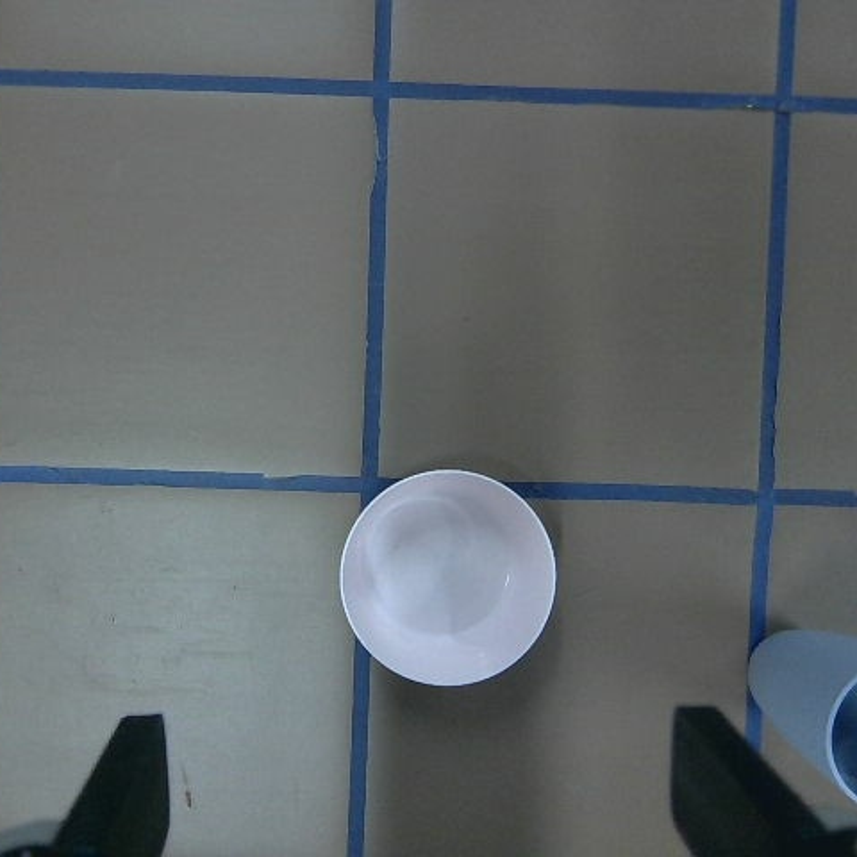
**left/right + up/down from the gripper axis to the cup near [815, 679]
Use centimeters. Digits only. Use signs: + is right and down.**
22.6, 10.0

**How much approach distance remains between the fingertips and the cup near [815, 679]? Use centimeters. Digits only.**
25.9

